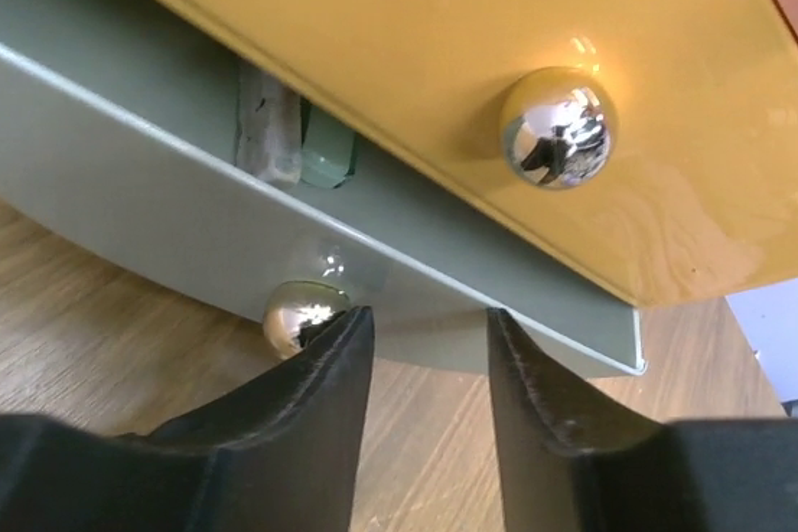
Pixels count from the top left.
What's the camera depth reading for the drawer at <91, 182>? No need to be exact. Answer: 12 centimeters.
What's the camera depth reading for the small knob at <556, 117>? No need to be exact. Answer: 10 centimeters.
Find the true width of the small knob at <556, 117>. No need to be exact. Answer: 2 centimeters.
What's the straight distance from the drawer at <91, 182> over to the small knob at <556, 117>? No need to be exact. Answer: 10 centimeters.
